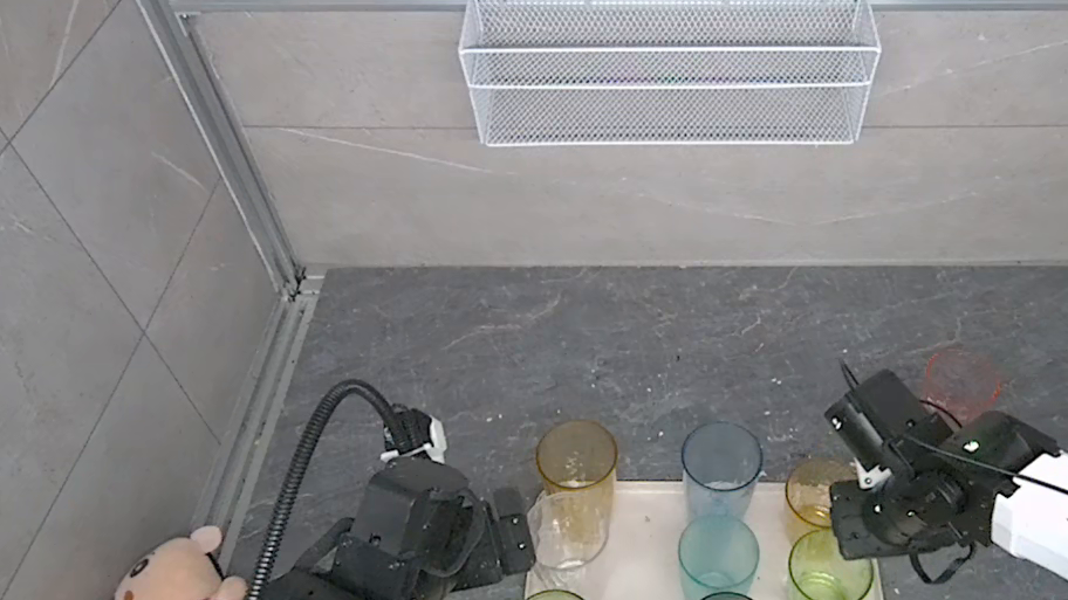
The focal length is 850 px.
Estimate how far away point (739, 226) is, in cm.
121.4
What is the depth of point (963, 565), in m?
0.636
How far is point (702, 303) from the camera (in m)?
1.195
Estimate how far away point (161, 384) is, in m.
0.984
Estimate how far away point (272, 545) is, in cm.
49.0
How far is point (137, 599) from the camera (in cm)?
84.5
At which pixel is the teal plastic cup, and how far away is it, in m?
(716, 552), 0.917 m
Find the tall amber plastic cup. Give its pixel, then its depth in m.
(576, 490), 0.860 m
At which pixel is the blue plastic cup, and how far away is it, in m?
(724, 456), 0.903 m
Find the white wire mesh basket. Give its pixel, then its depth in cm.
(576, 81), 90.0 cm
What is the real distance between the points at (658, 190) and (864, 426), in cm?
60.2
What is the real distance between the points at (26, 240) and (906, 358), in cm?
98.1
